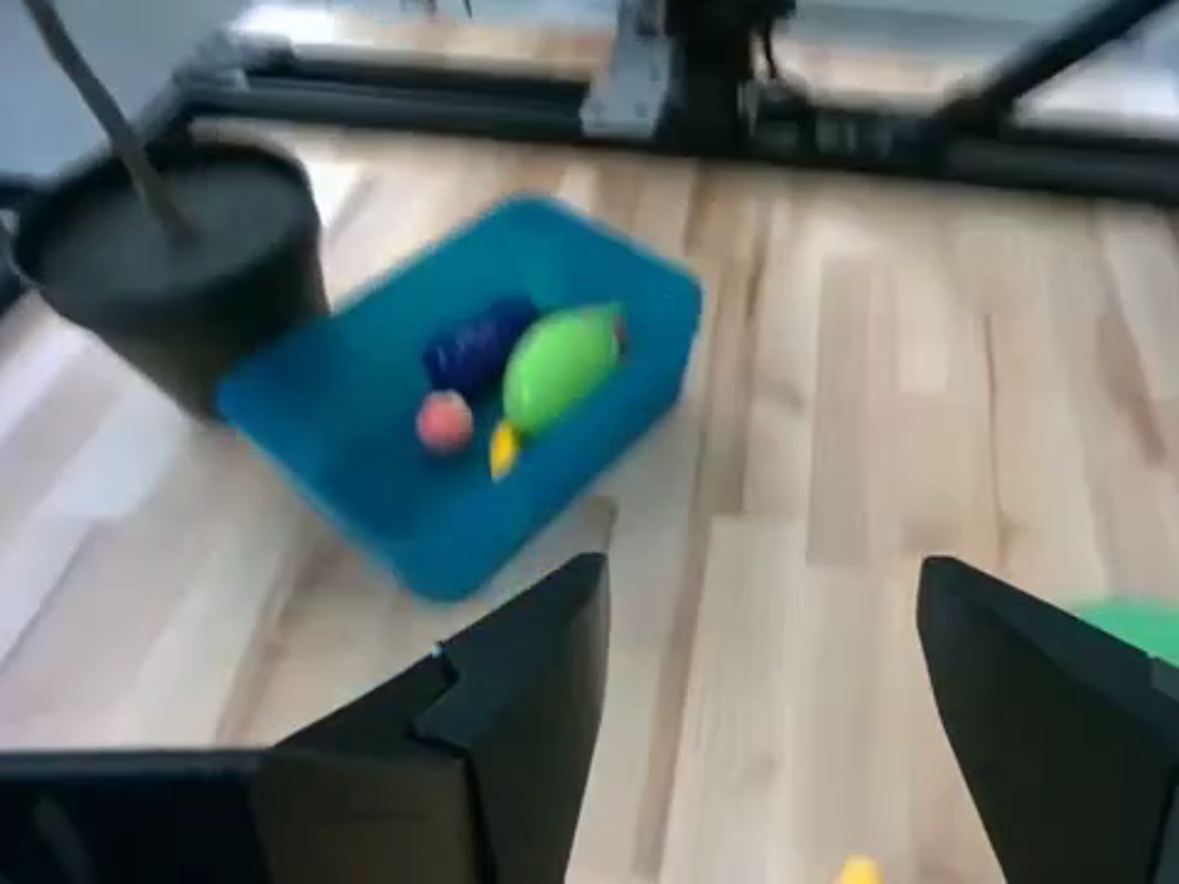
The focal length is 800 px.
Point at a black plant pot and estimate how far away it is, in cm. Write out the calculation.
Pixel: (182, 303)
Edge pixels: (98, 335), (283, 154)
Size in pixels = √((283 − 98)² + (335 − 154)²) = 259 px
True size ≈ 12.6 cm
Depth = focal length × true size / size in pixels = 800 × 12.6 / 259 = 38.9 cm
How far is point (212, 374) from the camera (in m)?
0.396
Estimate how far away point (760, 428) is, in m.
0.462
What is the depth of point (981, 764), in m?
0.088
